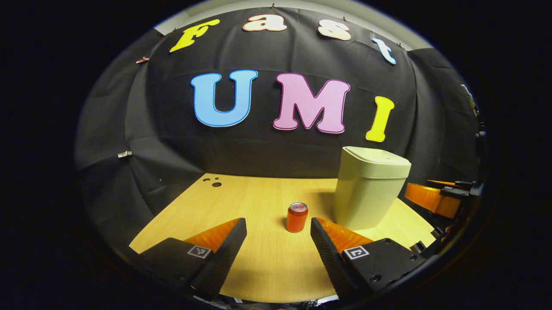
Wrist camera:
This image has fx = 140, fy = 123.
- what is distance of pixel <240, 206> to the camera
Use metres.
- Depth: 0.534 m.
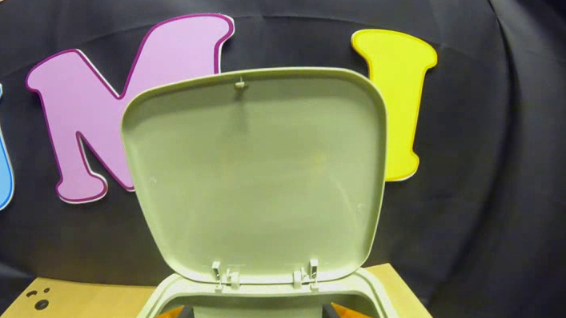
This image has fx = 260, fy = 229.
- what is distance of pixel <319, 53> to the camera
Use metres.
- Depth: 0.338 m.
